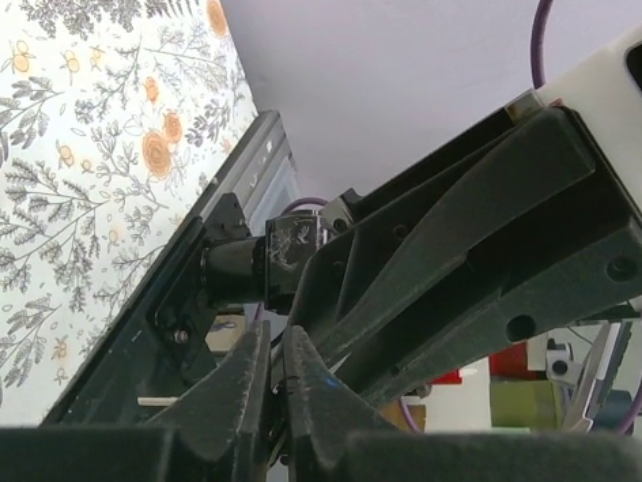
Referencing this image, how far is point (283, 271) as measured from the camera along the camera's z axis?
44.1 centimetres

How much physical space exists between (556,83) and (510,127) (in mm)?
18

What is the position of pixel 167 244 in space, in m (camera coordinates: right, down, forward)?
(-0.134, 0.003, 0.460)

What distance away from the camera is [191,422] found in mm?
77

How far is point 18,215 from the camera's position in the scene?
1.013 feet

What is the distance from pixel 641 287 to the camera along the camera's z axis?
0.16 m

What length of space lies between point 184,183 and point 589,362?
614mm

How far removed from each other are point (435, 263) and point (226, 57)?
1.666 feet

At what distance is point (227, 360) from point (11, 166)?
0.27 metres

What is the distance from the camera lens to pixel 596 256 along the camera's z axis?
0.526 feet

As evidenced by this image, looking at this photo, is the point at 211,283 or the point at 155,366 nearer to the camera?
the point at 155,366

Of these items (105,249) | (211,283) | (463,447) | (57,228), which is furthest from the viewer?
(211,283)

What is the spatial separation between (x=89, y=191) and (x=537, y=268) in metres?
0.31

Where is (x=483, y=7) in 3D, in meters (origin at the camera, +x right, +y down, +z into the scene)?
(0.174, -0.250, 0.598)

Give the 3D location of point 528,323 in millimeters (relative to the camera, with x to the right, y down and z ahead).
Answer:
(64, 26, 170)

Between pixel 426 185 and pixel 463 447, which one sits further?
pixel 426 185

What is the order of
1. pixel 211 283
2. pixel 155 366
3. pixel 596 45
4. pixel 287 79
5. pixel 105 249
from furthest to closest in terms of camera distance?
1. pixel 287 79
2. pixel 596 45
3. pixel 211 283
4. pixel 155 366
5. pixel 105 249

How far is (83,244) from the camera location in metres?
0.36

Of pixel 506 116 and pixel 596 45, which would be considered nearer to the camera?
pixel 506 116

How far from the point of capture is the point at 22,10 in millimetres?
329

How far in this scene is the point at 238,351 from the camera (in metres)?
0.12

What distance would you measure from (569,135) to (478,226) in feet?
0.11

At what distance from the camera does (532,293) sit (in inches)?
6.49
